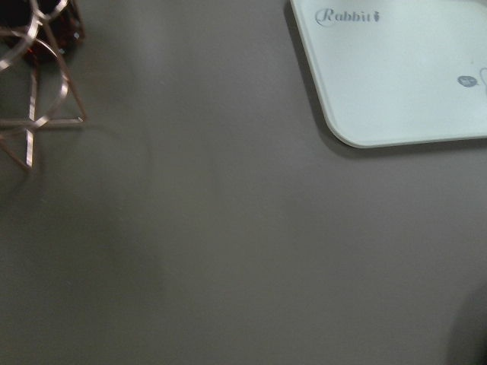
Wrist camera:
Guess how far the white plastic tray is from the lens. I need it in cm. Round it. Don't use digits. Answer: forty-one centimetres
